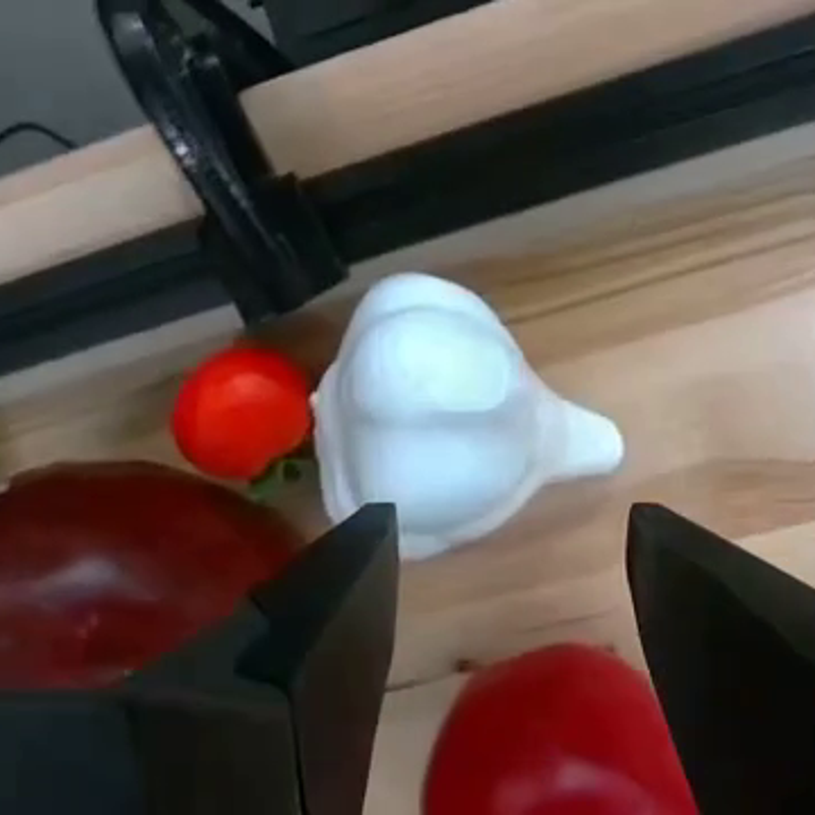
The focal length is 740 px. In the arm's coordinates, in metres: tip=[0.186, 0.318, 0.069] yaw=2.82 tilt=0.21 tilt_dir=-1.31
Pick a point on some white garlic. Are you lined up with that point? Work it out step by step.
White garlic: pixel (440, 408)
Spot straight below the gripper: (528, 477)
Offset right in the image ≈ -0.016 m
Offset up in the image ≈ 0.016 m
Image right, in the arm's axes = (cos(yaw), sin(yaw)) = (cos(2.82), sin(2.82)) = (-0.949, 0.316)
Image up, in the arm's axes = (-sin(yaw), cos(yaw)) = (-0.316, -0.949)
Move = offset right × image right + offset up × image up = -0.016 × (-0.949, 0.316) + 0.016 × (-0.316, -0.949) = (0.010, -0.020) m
Target = tip + move = (0.186, 0.318) + (0.010, -0.020) = (0.196, 0.298) m
Length of the move = √(0.010² + (-0.020)²) = 0.022 m
Lined up (within 0.02 m)? 0.022 ≥ 0.02, so no
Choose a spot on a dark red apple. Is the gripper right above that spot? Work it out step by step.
Dark red apple: pixel (89, 576)
Spot straight below the gripper: (528, 477)
Offset right in the image ≈ -0.083 m
Offset up in the image ≈ -0.016 m
Image right, in the arm's axes = (cos(yaw), sin(yaw)) = (cos(2.82), sin(2.82)) = (-0.949, 0.316)
Image up, in the arm's axes = (-sin(yaw), cos(yaw)) = (-0.316, -0.949)
Move = offset right × image right + offset up × image up = -0.083 × (-0.949, 0.316) + (-0.016) × (-0.316, -0.949) = (0.084, -0.011) m
Target = tip + move = (0.186, 0.318) + (0.084, -0.011) = (0.270, 0.307) m
Length of the move = √(0.084² + (-0.011)²) = 0.085 m
Lined up (within 0.02 m)? 0.085 ≥ 0.02, so no
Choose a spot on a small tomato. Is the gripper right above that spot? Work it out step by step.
Small tomato: pixel (245, 408)
Spot straight below the gripper: (528, 477)
Offset right in the image ≈ -0.064 m
Offset up in the image ≈ 0.011 m
Image right, in the arm's axes = (cos(yaw), sin(yaw)) = (cos(2.82), sin(2.82)) = (-0.949, 0.316)
Image up, in the arm's axes = (-sin(yaw), cos(yaw)) = (-0.316, -0.949)
Move = offset right × image right + offset up × image up = -0.064 × (-0.949, 0.316) + 0.011 × (-0.316, -0.949) = (0.057, -0.031) m
Target = tip + move = (0.186, 0.318) + (0.057, -0.031) = (0.243, 0.287) m
Length of the move = √(0.057² + (-0.031)²) = 0.065 m
Lined up (within 0.02 m)? 0.065 ≥ 0.02, so no
